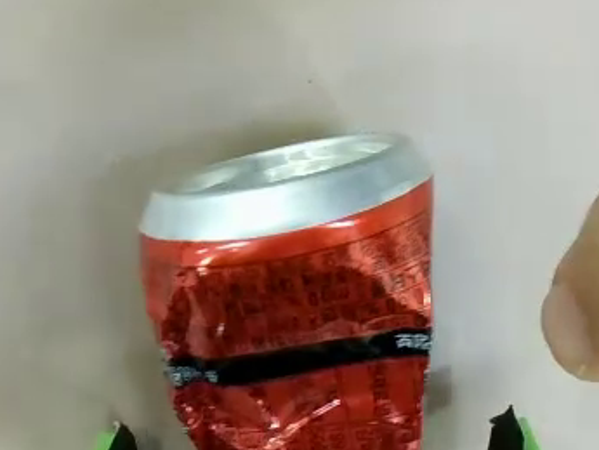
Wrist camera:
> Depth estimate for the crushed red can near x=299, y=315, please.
99 millimeters.
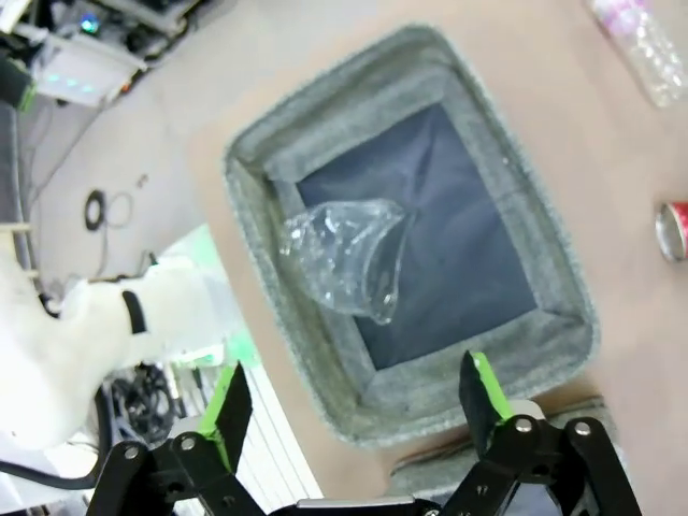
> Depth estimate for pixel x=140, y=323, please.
437 millimeters.
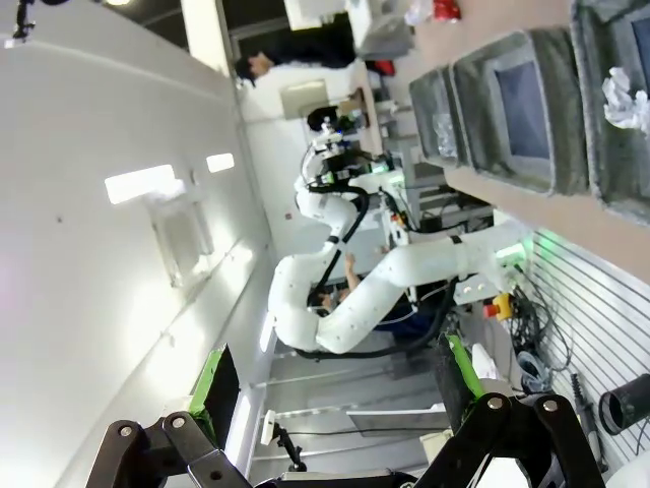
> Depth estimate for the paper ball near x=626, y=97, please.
244 millimeters.
